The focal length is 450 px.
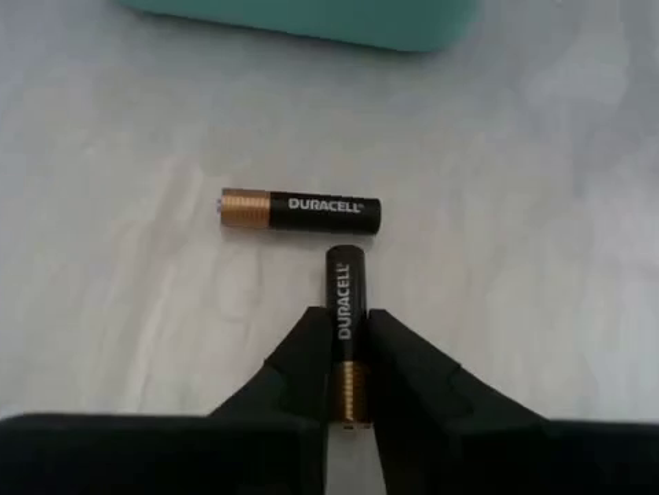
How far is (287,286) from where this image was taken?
0.317 ft

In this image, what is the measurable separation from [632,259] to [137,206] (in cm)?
12.0

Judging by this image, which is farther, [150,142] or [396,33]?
[396,33]

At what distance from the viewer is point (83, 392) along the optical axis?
0.081 meters

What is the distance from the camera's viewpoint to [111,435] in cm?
3.4

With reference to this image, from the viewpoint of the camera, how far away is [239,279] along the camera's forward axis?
96 mm

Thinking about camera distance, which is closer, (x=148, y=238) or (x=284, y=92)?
(x=148, y=238)

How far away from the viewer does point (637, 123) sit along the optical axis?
5.39 inches

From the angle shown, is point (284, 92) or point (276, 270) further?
point (284, 92)

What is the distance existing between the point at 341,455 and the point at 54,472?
5.7 cm

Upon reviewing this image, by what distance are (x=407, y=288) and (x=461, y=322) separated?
0.014m

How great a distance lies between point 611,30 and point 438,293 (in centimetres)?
11.8

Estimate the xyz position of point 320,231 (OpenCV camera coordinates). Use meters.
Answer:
(-0.002, -0.003, 0.098)

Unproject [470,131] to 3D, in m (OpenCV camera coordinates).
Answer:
(0.038, -0.032, 0.125)

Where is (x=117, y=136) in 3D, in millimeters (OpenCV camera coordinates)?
(-52, -27, 106)

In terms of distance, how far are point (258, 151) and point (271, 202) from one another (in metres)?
0.023

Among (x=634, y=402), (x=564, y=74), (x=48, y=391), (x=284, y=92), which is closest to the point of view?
(x=48, y=391)

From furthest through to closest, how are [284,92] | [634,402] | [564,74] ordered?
[564,74] → [284,92] → [634,402]

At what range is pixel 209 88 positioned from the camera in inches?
4.59

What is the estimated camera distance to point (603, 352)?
4.08 inches

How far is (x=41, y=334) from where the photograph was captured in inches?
3.29

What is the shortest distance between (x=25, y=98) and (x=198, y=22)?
0.052 meters

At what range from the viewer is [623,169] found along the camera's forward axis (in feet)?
0.421
